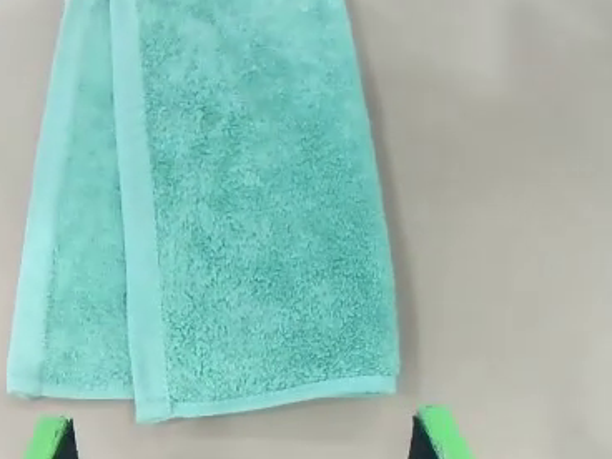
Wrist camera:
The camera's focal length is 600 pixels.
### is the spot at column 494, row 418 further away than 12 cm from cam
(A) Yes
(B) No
A

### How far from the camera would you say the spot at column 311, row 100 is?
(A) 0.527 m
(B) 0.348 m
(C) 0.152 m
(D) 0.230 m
B

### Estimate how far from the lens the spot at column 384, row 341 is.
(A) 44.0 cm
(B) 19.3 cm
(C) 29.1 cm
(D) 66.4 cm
C

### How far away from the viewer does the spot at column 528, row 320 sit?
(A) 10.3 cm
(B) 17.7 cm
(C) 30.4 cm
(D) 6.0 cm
C

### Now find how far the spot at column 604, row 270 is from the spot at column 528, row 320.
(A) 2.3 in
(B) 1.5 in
A

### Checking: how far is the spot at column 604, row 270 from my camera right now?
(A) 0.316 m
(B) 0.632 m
A

